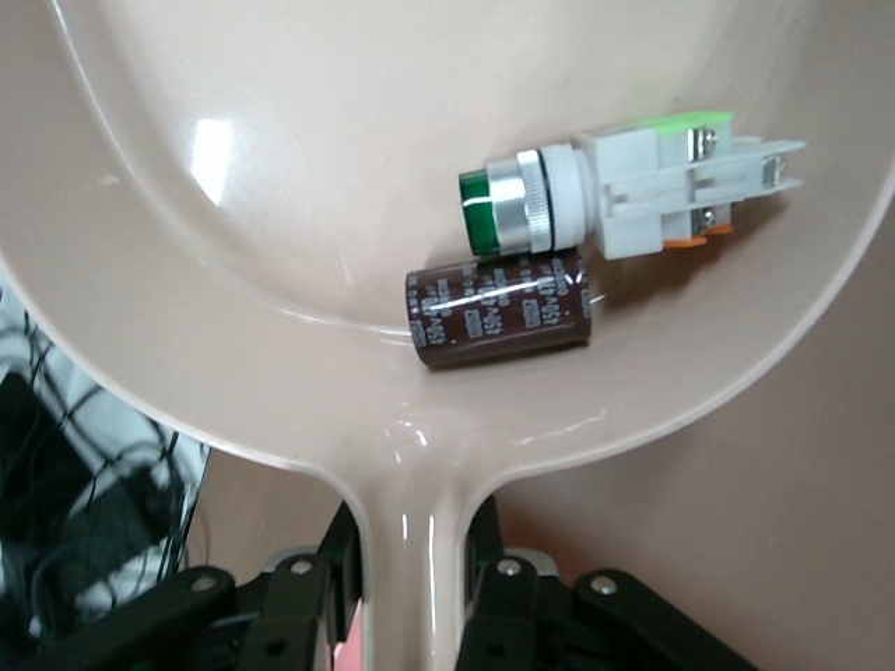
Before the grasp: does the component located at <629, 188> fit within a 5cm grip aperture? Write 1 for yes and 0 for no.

1

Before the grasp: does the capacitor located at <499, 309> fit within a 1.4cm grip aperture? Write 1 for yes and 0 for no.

0

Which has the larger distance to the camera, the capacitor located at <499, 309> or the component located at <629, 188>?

The capacitor is the more distant one.

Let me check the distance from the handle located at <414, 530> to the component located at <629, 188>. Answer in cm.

Around 10.4cm, point to point.

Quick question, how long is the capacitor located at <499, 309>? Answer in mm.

It's about 55mm long.

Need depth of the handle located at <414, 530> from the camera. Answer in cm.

The handle located at <414, 530> sits about 13.4cm away.

